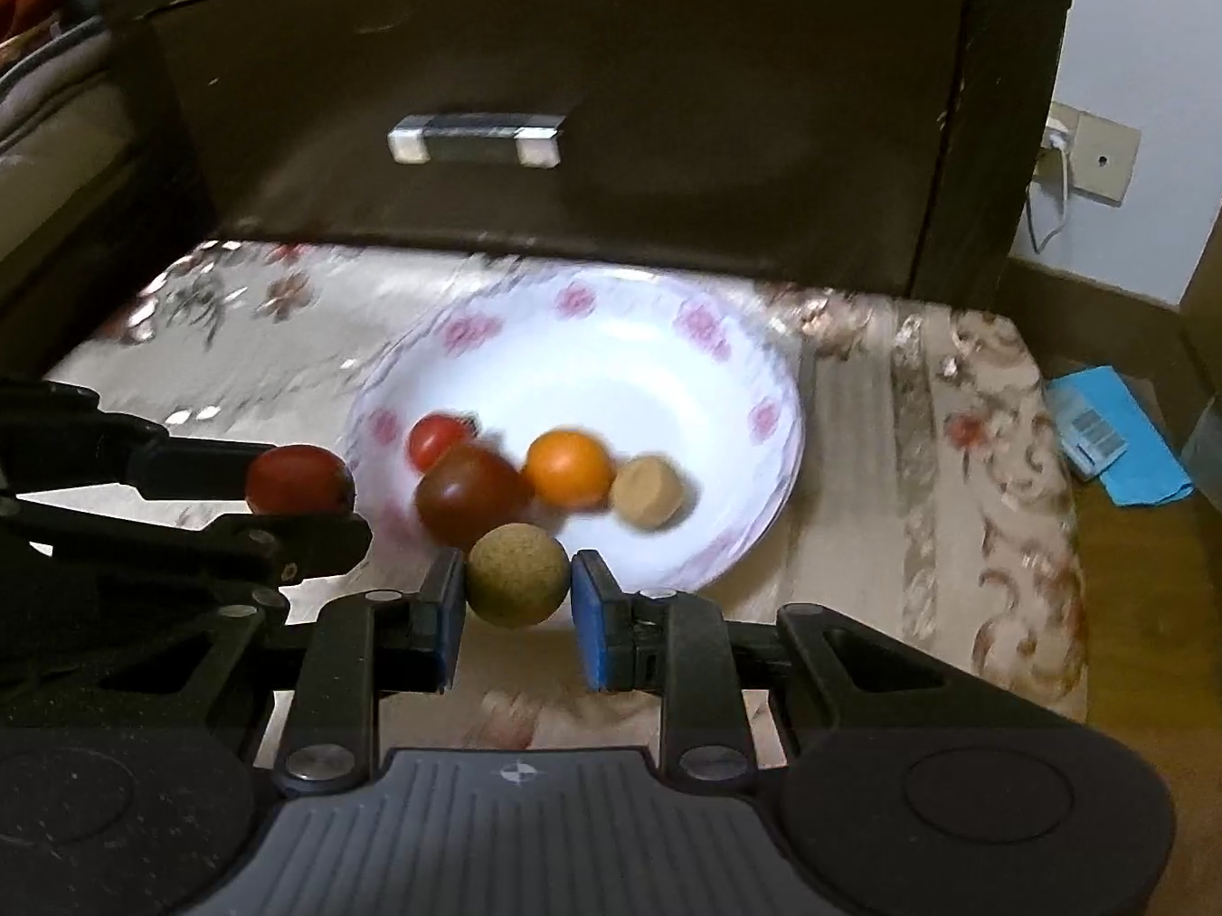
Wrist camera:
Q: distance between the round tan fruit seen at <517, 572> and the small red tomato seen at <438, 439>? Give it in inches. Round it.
Roughly 5 inches
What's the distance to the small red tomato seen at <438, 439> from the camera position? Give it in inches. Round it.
Roughly 10 inches
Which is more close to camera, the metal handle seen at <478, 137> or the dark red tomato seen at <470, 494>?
The dark red tomato
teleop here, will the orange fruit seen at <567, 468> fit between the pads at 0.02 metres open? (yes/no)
No
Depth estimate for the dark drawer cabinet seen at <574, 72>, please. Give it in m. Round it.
Roughly 0.28 metres
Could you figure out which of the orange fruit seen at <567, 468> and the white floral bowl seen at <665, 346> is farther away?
The white floral bowl
